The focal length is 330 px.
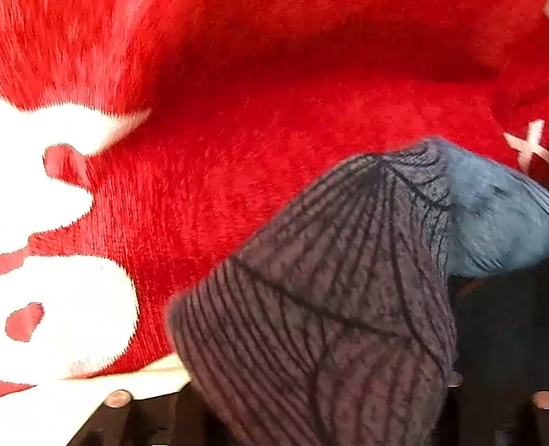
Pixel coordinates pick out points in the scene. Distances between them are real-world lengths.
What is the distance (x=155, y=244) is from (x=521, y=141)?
1.152 ft

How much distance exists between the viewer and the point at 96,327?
0.556 feet

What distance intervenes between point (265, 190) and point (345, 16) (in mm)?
121

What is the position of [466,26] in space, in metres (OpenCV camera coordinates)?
(0.148, -0.164, 0.197)

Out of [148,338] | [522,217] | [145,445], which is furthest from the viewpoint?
[148,338]

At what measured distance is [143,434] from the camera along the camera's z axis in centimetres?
7.2

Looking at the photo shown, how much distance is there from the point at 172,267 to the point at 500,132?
12.51 inches

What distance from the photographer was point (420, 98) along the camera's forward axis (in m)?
0.244

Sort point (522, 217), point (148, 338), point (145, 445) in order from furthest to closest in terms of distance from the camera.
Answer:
point (148, 338) → point (522, 217) → point (145, 445)

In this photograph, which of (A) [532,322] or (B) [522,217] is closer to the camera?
(B) [522,217]

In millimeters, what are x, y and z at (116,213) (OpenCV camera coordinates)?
(-102, -6, 192)

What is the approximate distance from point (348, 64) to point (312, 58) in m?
0.031

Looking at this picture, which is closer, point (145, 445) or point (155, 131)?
point (145, 445)

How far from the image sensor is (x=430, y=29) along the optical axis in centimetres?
19.3

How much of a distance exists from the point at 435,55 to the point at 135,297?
0.281 meters

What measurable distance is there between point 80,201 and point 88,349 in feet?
0.308

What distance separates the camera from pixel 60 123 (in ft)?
0.537

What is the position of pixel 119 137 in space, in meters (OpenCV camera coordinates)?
(-0.101, -0.054, 0.190)

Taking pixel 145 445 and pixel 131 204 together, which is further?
pixel 131 204

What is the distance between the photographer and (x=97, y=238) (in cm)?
18.8

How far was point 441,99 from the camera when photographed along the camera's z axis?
0.251 metres

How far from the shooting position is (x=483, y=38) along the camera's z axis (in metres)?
0.213

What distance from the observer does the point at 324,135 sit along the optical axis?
0.218m
